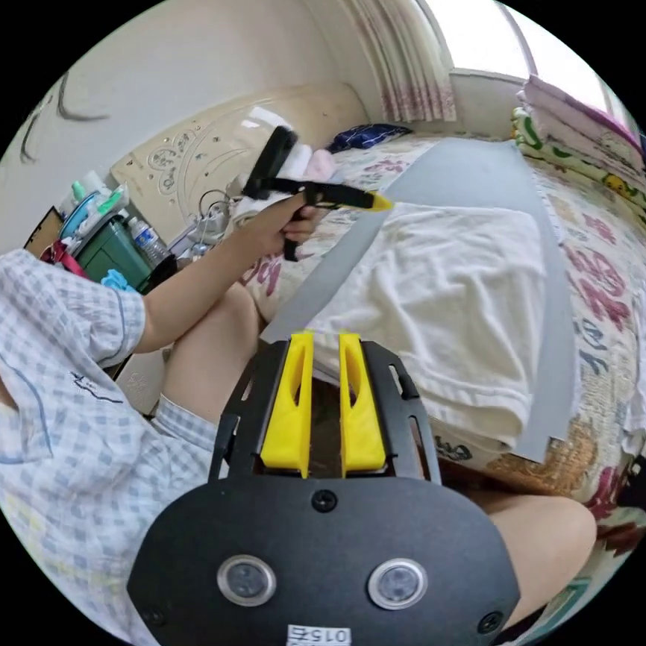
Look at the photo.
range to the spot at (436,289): 28.5 cm
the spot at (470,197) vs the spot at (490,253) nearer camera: the spot at (490,253)
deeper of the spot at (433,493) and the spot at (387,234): the spot at (387,234)
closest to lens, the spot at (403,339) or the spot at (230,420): the spot at (230,420)
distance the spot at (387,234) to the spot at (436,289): 17.9 cm
